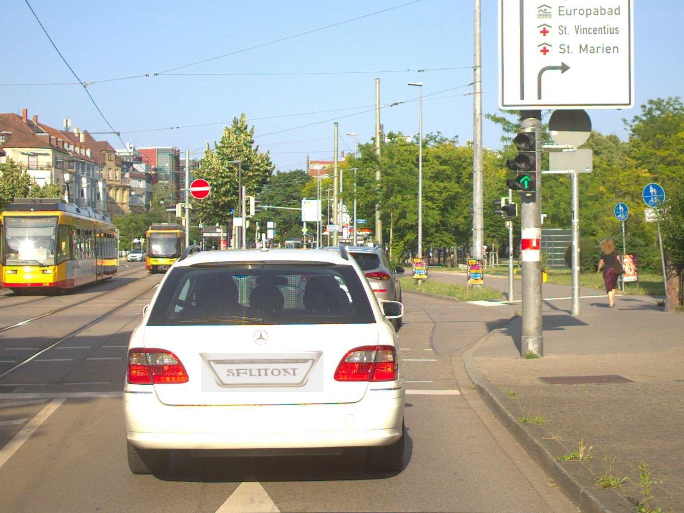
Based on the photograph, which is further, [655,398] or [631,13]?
[631,13]

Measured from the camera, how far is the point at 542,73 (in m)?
19.6

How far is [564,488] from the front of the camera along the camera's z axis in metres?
9.18

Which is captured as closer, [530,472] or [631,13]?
[530,472]

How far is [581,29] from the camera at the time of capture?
19610mm

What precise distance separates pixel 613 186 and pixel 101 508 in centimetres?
6276

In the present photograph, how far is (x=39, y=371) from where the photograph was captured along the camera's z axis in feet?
59.1

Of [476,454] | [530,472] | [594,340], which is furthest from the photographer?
[594,340]

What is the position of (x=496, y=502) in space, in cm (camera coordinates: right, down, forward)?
(92, 146, 872)

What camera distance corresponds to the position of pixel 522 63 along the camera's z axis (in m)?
19.7

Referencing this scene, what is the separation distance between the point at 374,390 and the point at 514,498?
1.20 metres

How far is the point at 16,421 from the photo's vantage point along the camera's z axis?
41.9ft

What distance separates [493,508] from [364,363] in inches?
46.5

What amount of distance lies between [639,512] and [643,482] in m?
0.85

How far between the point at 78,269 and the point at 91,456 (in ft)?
138

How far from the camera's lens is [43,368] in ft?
60.3

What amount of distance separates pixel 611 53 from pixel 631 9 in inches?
25.2

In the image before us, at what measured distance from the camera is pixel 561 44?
64.4 feet

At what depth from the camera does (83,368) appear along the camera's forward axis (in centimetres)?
1838

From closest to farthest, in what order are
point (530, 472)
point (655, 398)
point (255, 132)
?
point (530, 472)
point (655, 398)
point (255, 132)

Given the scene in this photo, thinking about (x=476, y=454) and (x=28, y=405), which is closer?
(x=476, y=454)

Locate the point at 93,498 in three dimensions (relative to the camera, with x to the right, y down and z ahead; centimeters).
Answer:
(-148, 143, 875)

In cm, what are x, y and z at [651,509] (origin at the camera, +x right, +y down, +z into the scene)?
(166, 135, 784)
